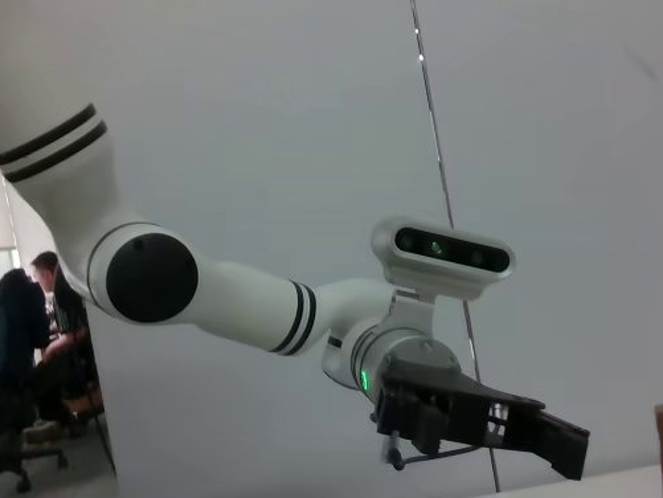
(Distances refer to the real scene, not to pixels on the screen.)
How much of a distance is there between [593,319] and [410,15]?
39.2 cm

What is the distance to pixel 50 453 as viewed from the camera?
4269mm

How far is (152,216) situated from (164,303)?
0.370m

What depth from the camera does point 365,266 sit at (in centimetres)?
87.7

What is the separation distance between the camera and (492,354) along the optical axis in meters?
0.894

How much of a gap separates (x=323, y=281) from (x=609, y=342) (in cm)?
32.9

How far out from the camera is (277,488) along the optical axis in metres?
0.909

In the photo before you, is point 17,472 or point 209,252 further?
point 17,472

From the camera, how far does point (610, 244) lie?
884 mm

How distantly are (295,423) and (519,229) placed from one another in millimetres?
329

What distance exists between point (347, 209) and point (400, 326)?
33.9 centimetres

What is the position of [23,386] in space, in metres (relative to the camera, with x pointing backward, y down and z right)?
(-4.174, 0.693, -1.558)

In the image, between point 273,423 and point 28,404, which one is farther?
point 28,404

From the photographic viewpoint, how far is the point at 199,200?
0.864 meters

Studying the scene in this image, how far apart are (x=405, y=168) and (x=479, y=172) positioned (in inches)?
3.21

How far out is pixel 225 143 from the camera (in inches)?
33.84

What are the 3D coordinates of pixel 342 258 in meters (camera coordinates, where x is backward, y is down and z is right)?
(-0.875, 0.011, 0.012)

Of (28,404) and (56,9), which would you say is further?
(28,404)

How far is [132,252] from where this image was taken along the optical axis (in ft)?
1.634

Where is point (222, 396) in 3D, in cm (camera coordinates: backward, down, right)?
(-89.6, 16.3, -11.9)

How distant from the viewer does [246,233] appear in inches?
34.22
